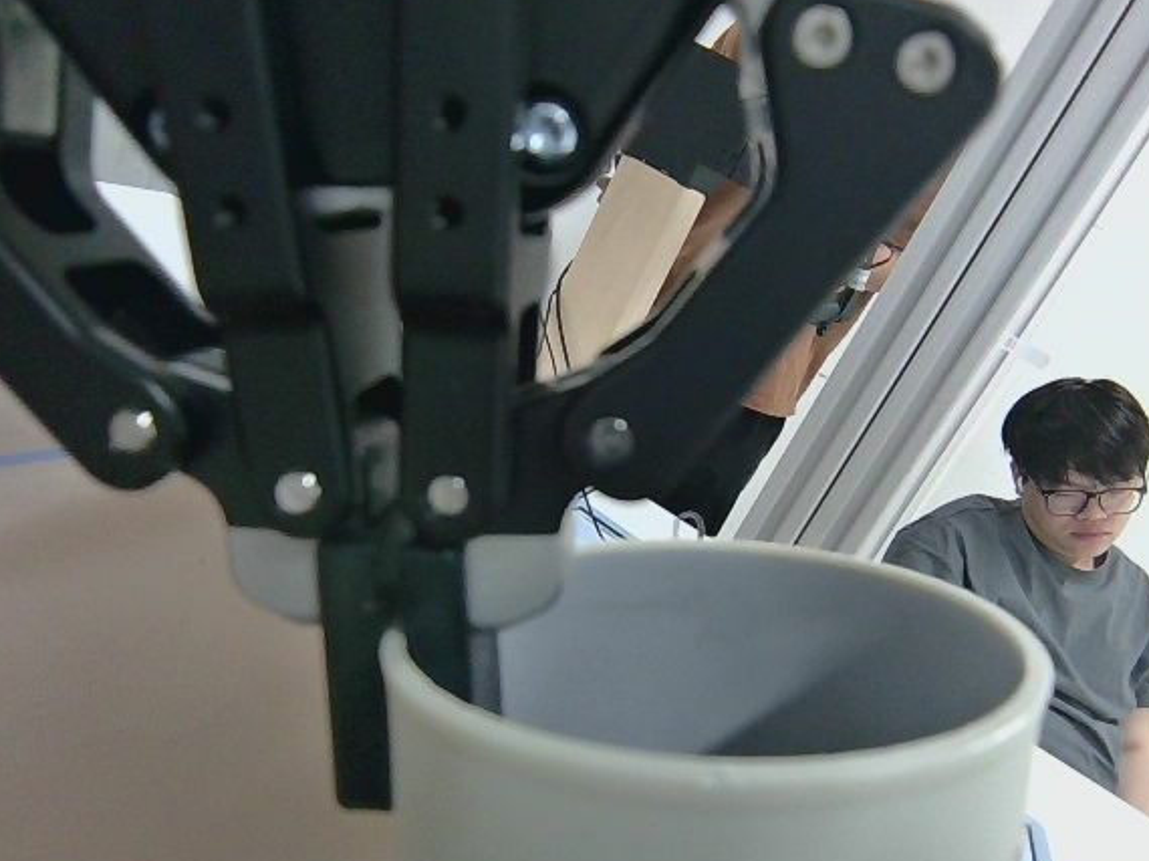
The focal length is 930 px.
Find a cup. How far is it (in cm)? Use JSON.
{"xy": [855, 702], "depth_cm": 15.2}
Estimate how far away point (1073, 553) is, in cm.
143.4
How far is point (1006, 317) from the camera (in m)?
0.452
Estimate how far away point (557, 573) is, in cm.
11.3
